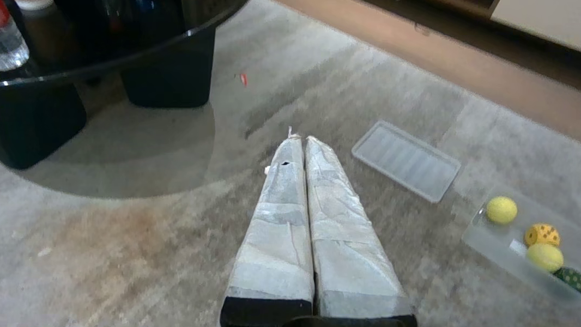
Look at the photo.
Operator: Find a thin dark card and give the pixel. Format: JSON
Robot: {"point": null}
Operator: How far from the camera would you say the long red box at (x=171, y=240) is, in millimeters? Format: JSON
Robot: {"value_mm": null}
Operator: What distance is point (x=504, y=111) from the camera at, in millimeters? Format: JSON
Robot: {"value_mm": 1227}
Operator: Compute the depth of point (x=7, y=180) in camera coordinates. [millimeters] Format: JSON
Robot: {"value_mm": 857}
